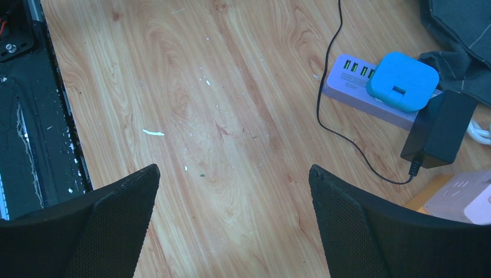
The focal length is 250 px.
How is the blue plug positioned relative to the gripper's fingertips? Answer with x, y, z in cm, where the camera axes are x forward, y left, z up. (13.3, -18.8, 8.2)
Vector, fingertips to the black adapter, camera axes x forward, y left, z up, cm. (9.3, -19.5, 2.0)
